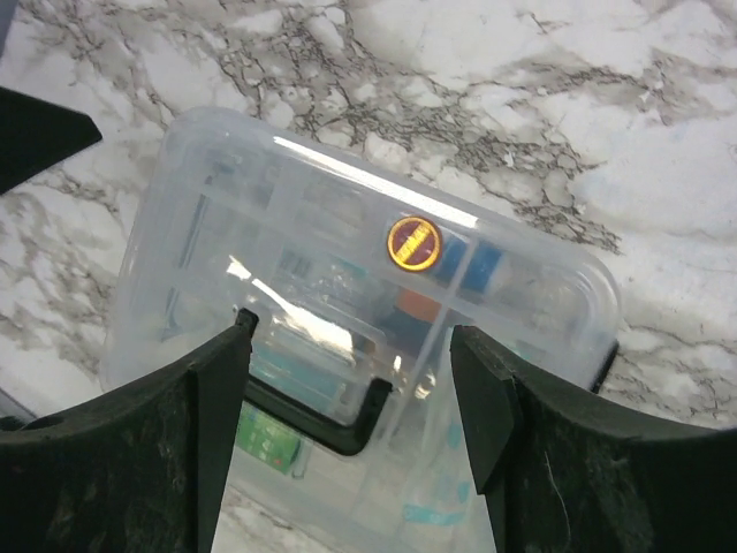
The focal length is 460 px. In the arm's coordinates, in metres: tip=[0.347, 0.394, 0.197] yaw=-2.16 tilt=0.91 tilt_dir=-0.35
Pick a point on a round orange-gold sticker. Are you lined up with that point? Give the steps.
Round orange-gold sticker: pixel (413, 244)
Where the gripper would land if lowered vertically: (385, 320)
Offset right in the image ≈ 0.013 m
Offset up in the image ≈ 0.031 m
Image right, in the arm's axes = (cos(yaw), sin(yaw)) = (cos(-2.16), sin(-2.16)) = (-0.556, -0.831)
Image up, in the arm's axes = (-sin(yaw), cos(yaw)) = (0.831, -0.556)
Move = offset right * image right + offset up * image up = 0.013 * (-0.556, -0.831) + 0.031 * (0.831, -0.556) = (0.019, -0.028) m
Target = tip + move = (0.347, 0.394) + (0.019, -0.028) = (0.366, 0.366) m
Length of the move = sqrt(0.019^2 + (-0.028)^2) = 0.034 m
Lined up (within 0.02 m)? 0.034 >= 0.02, so no
